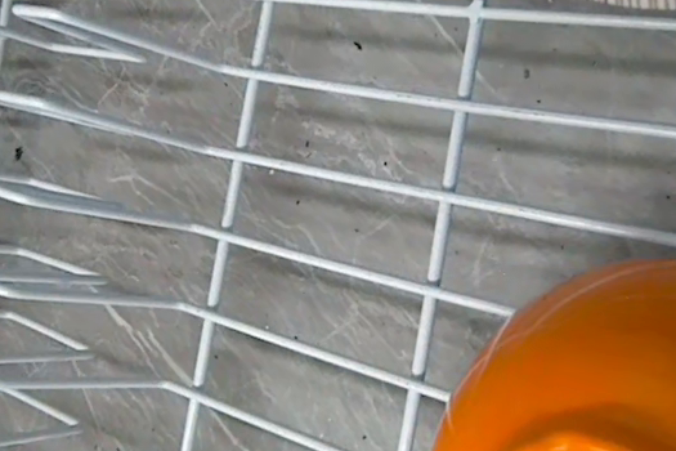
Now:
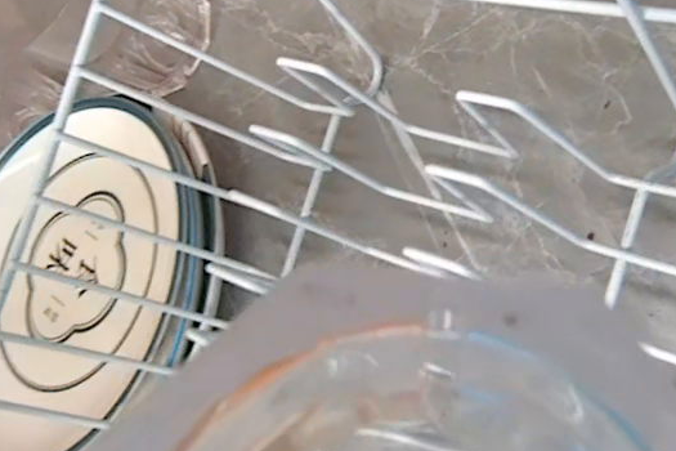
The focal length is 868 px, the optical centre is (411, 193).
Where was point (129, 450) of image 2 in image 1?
moved
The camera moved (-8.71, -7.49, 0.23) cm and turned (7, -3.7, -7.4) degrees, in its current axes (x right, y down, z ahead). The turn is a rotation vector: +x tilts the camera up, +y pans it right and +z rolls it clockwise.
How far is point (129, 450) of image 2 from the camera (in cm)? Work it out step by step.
In image 1: it moved, so can't triangulate
Estimated depth ~ 7.3 cm
